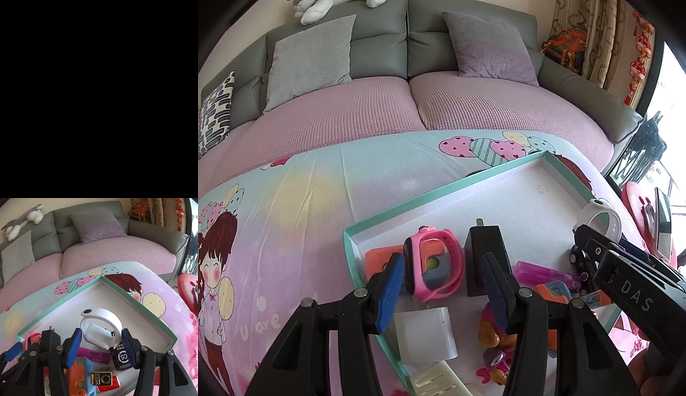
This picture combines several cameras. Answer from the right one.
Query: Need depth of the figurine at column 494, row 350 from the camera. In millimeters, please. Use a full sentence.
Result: Seen from the camera, the figurine at column 494, row 350 lies at a depth of 109 mm.
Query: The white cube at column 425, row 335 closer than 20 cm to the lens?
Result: Yes.
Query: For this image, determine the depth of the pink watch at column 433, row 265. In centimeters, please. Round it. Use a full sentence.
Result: Measured from the camera, the pink watch at column 433, row 265 is 15 cm away.
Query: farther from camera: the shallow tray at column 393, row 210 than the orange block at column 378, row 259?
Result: Yes.
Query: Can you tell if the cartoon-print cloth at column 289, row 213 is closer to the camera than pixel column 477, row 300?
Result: No.
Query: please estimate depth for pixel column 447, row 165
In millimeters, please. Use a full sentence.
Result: The camera sees pixel column 447, row 165 at a depth of 249 mm.
